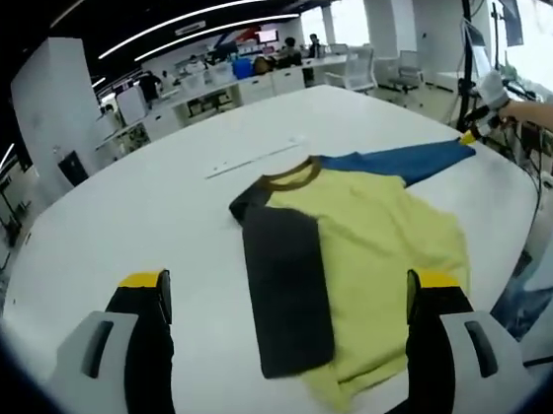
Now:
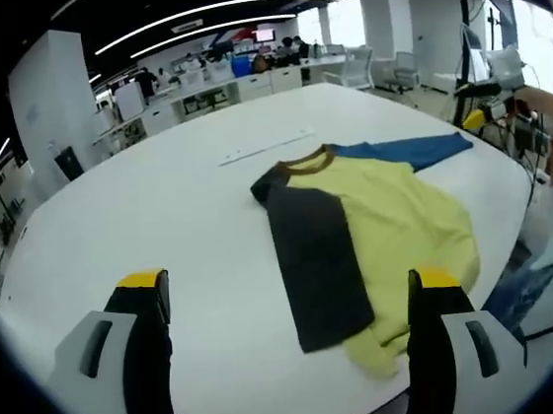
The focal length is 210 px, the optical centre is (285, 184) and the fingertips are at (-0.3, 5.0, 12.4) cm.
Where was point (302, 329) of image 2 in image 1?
[265, 354]
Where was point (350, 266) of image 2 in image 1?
[319, 296]
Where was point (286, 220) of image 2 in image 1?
[260, 242]
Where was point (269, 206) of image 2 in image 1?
[244, 227]
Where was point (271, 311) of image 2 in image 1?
[237, 337]
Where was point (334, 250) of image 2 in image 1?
[305, 278]
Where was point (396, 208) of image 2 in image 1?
[380, 231]
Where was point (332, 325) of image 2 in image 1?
[293, 356]
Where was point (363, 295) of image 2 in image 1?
[329, 328]
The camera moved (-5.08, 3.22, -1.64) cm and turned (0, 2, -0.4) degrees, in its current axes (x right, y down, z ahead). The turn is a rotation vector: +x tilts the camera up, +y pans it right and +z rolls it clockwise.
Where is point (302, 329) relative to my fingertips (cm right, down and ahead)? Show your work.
Same point in image 1: (265, 354)
Lens distortion: too large to triangulate
Estimated depth ≈ 19.4 cm
Right of the camera ≈ 2.0 cm
Down from the camera ≈ 16.5 cm
From the fingertips = (right, down, depth) - fingertips = (2.0, 16.5, 19.4) - (-0.3, 5.0, 12.4) = (2.3, 11.5, 7.0) cm
Would closing now pinch that exact spot? no
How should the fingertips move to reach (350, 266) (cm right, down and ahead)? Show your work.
Same point in image 1: (319, 296)
Lens distortion: too large to triangulate
Estimated depth ≈ 23.8 cm
Right of the camera ≈ 8.1 cm
Down from the camera ≈ 10.3 cm
From the fingertips = (right, down, depth) - fingertips = (8.1, 10.3, 23.8) - (-0.3, 5.0, 12.4) = (8.4, 5.3, 11.4) cm
Would closing now pinch that exact spot? no
